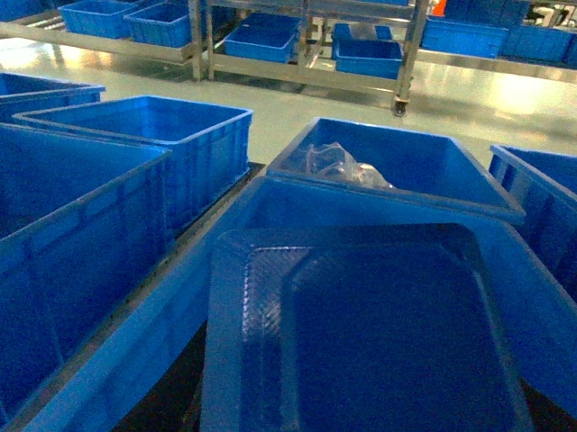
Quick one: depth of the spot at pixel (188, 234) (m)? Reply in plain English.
The camera is separated from the spot at pixel (188, 234) by 0.669 m.
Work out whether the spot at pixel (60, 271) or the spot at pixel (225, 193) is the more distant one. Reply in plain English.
Comparing the spot at pixel (60, 271) with the spot at pixel (225, 193), the object at greater depth is the spot at pixel (225, 193).
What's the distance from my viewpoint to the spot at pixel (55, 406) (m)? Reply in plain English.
The spot at pixel (55, 406) lies at roughly 0.167 m from the camera.
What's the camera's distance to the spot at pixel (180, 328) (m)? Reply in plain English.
The spot at pixel (180, 328) is at a depth of 0.271 m.
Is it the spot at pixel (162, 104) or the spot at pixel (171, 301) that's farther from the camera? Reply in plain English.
In terms of distance to the camera, between the spot at pixel (162, 104) and the spot at pixel (171, 301) the larger belongs to the spot at pixel (162, 104).
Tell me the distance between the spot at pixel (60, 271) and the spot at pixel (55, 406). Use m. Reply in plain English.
Taking depth into account, the spot at pixel (60, 271) and the spot at pixel (55, 406) are 0.215 m apart.
